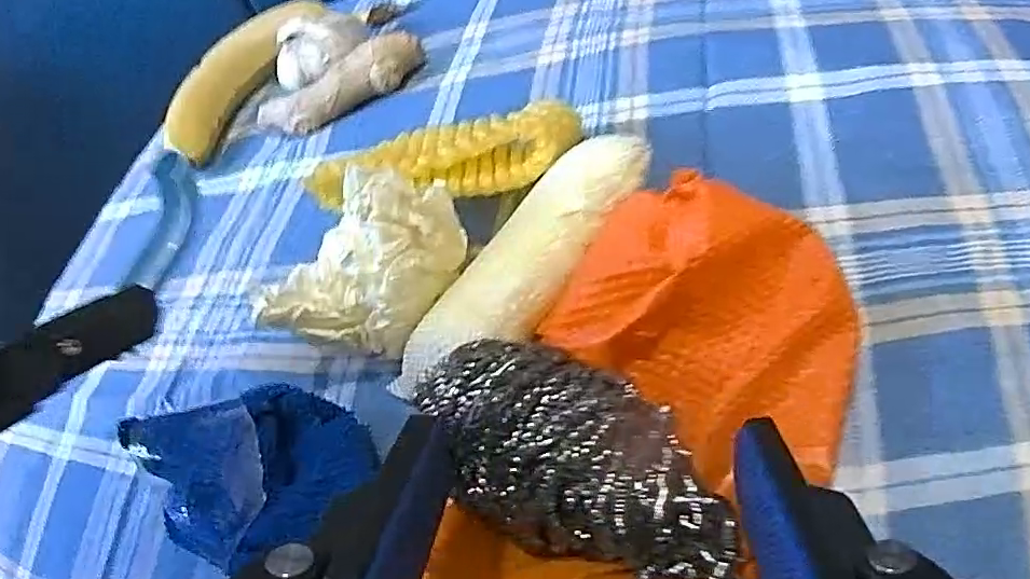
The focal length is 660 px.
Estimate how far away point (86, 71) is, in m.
0.527
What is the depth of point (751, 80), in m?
0.245
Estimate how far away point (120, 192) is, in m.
0.345
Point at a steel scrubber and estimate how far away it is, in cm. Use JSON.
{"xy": [581, 476], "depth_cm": 11.7}
